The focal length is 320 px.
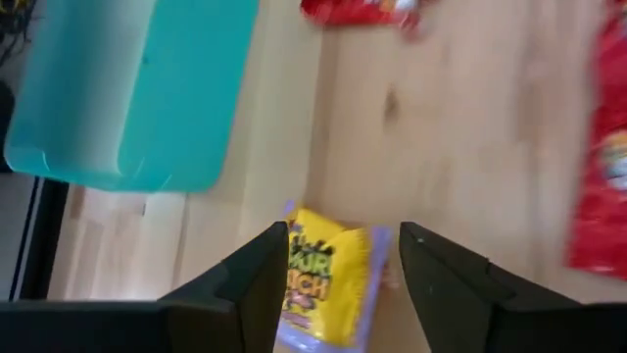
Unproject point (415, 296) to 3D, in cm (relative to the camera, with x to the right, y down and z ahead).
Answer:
(2.9, 3.4, 9.2)

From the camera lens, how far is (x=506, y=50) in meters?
0.16

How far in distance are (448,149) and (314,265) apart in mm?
92

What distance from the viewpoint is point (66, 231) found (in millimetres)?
270

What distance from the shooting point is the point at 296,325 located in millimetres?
162

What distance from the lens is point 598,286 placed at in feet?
0.44

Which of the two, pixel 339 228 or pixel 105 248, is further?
pixel 105 248

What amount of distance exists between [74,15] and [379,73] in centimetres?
22.2

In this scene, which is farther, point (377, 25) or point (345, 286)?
point (377, 25)

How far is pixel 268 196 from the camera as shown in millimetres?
200

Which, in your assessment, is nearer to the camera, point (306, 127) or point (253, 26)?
point (306, 127)

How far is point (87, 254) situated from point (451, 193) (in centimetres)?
27.6

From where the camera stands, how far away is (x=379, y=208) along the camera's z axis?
6.83 inches

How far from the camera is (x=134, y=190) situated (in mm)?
172

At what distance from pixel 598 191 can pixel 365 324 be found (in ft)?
0.39

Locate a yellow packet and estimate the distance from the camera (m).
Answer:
(323,277), 0.161 m

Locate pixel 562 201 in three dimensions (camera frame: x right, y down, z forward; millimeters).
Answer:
(112, 10, 143)

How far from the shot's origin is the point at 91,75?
0.24m
